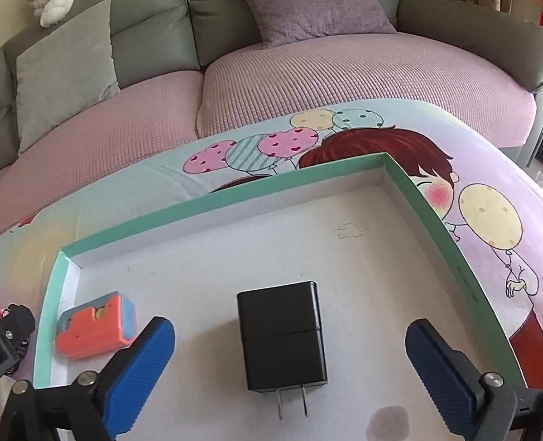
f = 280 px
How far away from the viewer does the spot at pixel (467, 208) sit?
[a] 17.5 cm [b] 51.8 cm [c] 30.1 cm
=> [a]
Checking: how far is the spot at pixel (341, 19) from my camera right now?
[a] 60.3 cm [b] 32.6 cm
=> [a]
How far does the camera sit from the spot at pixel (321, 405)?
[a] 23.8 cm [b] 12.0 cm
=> [b]
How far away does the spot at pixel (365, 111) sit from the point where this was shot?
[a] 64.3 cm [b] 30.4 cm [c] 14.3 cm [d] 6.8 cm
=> [b]
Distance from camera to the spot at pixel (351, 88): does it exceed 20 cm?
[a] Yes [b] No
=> [a]
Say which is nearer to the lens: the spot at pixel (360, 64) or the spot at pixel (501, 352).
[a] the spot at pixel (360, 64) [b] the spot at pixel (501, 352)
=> [b]
